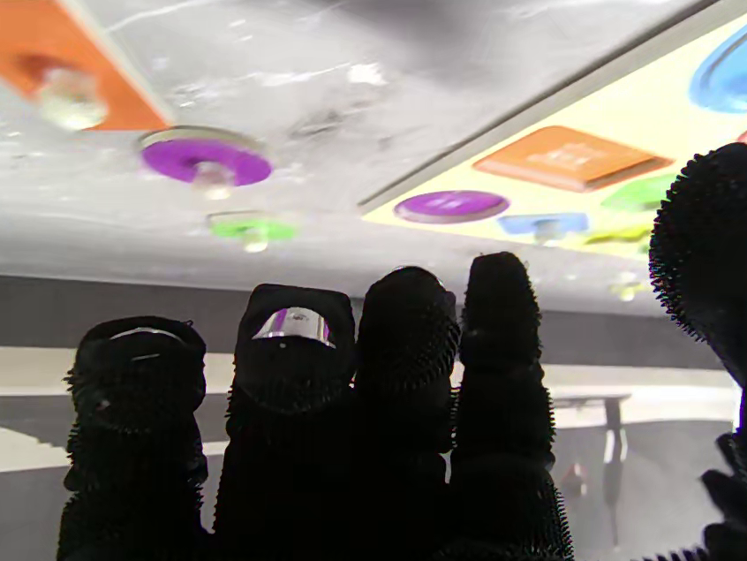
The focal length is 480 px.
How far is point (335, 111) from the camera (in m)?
0.134
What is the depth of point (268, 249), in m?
0.310
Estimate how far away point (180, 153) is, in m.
0.153
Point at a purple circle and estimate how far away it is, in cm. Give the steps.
Pixel: (442, 208)
Edge pixels: (394, 209), (508, 204)
Span in the image = sqrt((508 - 394)^2 + (209 - 204)^2) = 114 px
Physical span: about 5.0 cm
Distance = focal length * physical span / span in the image = 480 * 5.0 / 114 = 21.1 cm
